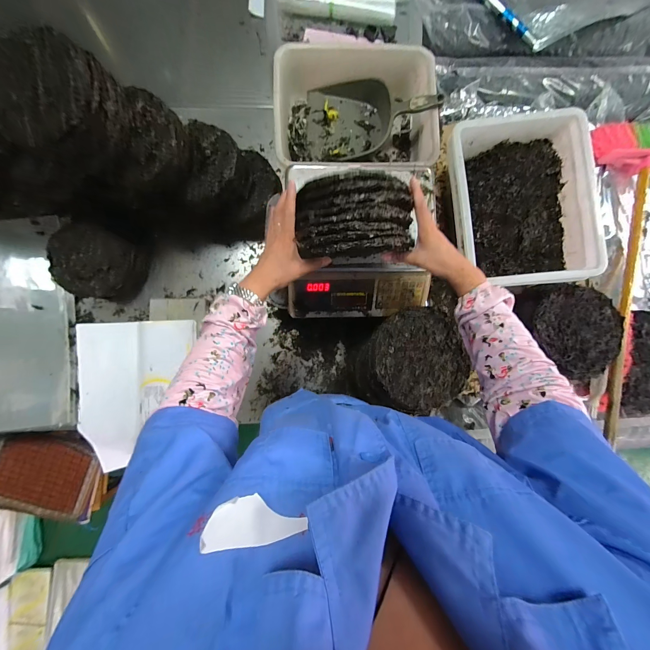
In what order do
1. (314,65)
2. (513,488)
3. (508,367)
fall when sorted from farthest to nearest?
(314,65) → (508,367) → (513,488)

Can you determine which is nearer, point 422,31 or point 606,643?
point 606,643

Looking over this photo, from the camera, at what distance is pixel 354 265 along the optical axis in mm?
605

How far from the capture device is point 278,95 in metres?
0.666

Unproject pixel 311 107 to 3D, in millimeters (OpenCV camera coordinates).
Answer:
(-37, -603, 773)

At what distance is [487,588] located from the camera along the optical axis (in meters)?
0.161

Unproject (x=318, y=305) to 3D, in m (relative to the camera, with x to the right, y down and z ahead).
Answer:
(-0.016, -0.046, 0.666)

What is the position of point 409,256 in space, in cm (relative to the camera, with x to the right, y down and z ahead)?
(14.1, -11.4, 46.5)

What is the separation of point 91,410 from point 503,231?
47.16 inches

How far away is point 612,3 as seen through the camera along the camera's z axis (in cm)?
78.1

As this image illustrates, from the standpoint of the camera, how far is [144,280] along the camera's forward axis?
83.9cm

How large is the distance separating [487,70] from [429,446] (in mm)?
1009

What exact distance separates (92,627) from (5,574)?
6.723 ft

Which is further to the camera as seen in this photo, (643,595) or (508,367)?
(508,367)

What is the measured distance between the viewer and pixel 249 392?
2.762 ft

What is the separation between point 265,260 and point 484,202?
21.76 inches

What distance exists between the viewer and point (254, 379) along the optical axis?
0.847 meters

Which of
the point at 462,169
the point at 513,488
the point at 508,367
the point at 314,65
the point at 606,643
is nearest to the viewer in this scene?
the point at 606,643

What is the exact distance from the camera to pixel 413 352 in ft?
1.827

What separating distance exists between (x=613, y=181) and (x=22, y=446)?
6.619 ft

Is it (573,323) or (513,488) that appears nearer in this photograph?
(513,488)

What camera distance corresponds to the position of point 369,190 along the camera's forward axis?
15.60 inches

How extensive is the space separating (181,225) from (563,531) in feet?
3.160
